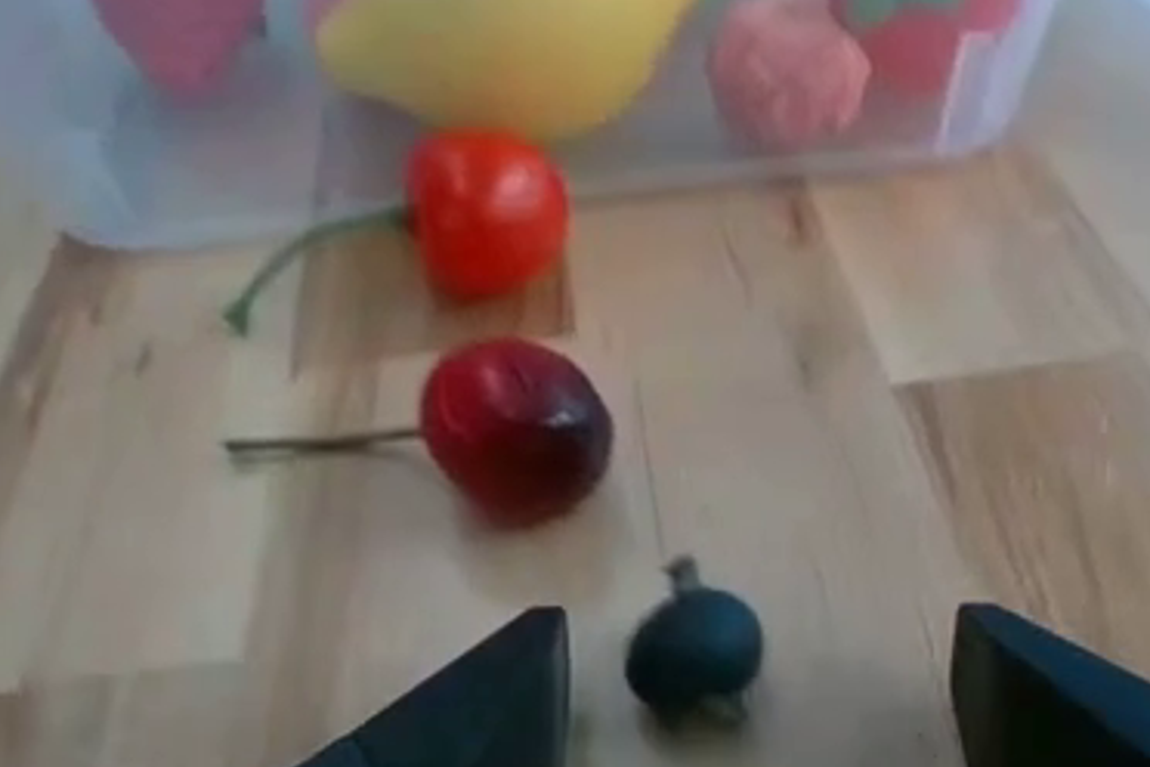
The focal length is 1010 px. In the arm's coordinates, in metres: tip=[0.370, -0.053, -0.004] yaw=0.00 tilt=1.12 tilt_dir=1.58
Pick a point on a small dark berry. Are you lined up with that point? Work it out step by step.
Small dark berry: at (694, 654)
Spot straight below the gripper: (771, 689)
Gap right in the picture ≈ -0.008 m
Gap up in the picture ≈ 0.002 m
Picture right, in the arm's axes = (cos(yaw), sin(yaw)) = (cos(0.00), sin(0.00)) = (1.000, 0.000)
Picture up, in the arm's axes = (-sin(yaw), cos(yaw)) = (0.000, 1.000)
Move = gap right × picture right + gap up × picture up = -0.008 × (1.000, 0.000) + 0.002 × (0.000, 1.000) = (-0.008, 0.002) m
Target = tip + move = (0.370, -0.053) + (-0.008, 0.002) = (0.362, -0.051) m
Length of the move = √((-0.008)² + 0.002²) = 0.008 m
Lined up (within 0.02 m)? 0.008 < 0.02, so yes
